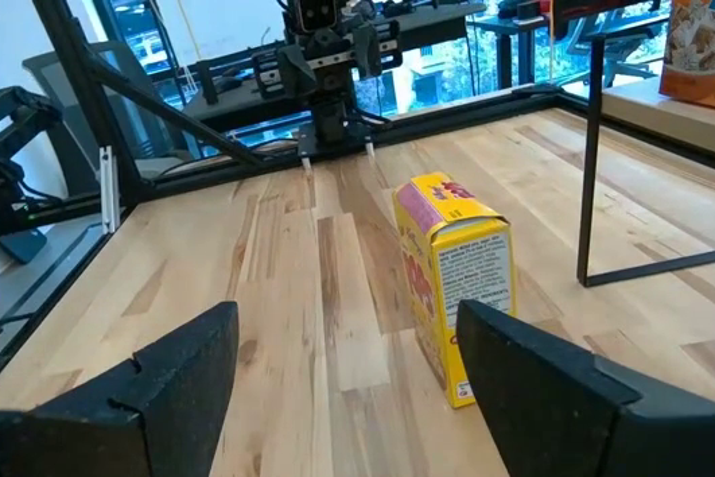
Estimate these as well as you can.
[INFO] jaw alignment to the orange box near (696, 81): right by 6.9 inches and up by 2.2 inches
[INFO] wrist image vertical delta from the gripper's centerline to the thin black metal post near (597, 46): up by 2.9 inches
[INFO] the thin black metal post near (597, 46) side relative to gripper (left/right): right
